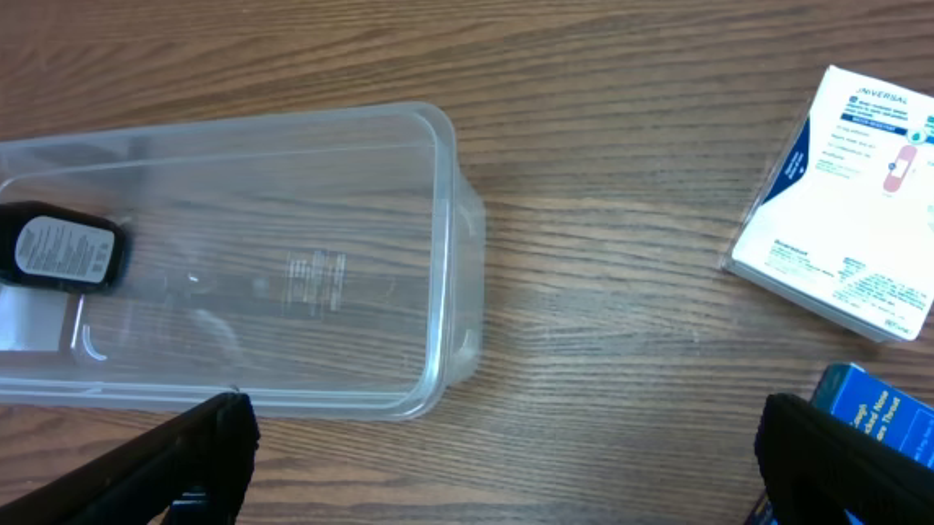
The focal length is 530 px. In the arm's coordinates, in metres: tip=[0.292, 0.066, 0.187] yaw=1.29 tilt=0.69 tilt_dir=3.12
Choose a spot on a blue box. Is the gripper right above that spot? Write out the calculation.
Blue box: at (871, 405)
Where the gripper would land: (579, 379)
Offset right in the picture ≈ 0.127 m
Offset up in the picture ≈ -0.008 m
Picture right, in the arm's axes = (cos(yaw), sin(yaw)) = (cos(1.29), sin(1.29)) = (0.277, 0.961)
Picture up, in the arm's axes = (-sin(yaw), cos(yaw)) = (-0.961, 0.277)
Move = offset right · picture right + offset up · picture up = 0.127 · (0.277, 0.961) + (-0.008) · (-0.961, 0.277) = (0.043, 0.120) m
New position = tip + move = (0.292, 0.066) + (0.043, 0.120) = (0.335, 0.186) m
Distance to move = √(0.043² + 0.120²) = 0.127 m
Lined up (within 0.02 m)? 0.127 ≥ 0.02, so no
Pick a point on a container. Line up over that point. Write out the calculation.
Container: at (295, 297)
Where the gripper would land: (579, 379)
Offset right in the picture ≈ -0.177 m
Offset up in the picture ≈ 0.048 m
Picture right, in the arm's axes = (cos(yaw), sin(yaw)) = (cos(1.29), sin(1.29)) = (0.277, 0.961)
Picture up, in the arm's axes = (-sin(yaw), cos(yaw)) = (-0.961, 0.277)
Move = offset right · picture right + offset up · picture up = -0.177 · (0.277, 0.961) + 0.048 · (-0.961, 0.277) = (-0.095, -0.157) m
New position = tip + move = (0.292, 0.066) + (-0.095, -0.157) = (0.197, -0.091) m
Distance to move = √((-0.095)² + (-0.157)²) = 0.184 m
Lined up before the move (within 0.02 m)? 0.184 ≥ 0.02, so no
